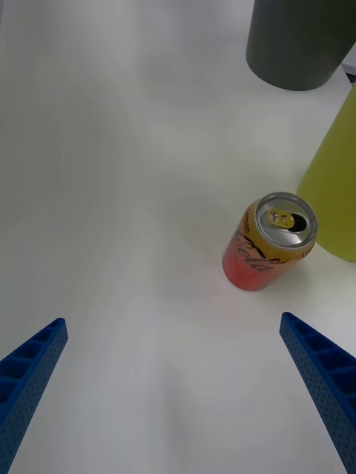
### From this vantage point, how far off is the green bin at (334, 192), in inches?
12

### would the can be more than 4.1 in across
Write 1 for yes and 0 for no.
0

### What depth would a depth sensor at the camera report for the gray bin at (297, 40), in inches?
17

